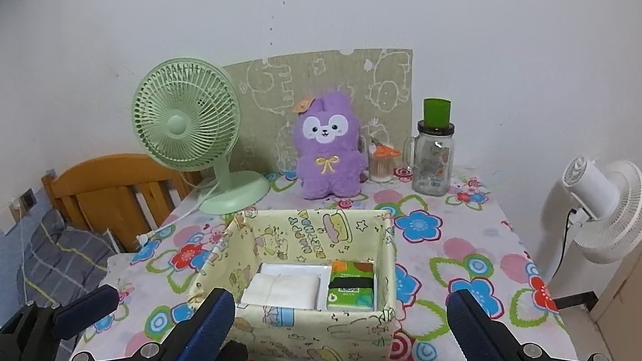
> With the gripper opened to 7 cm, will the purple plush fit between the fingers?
No.
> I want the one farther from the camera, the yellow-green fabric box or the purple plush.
The purple plush.
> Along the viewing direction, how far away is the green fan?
Roughly 37.8 cm.
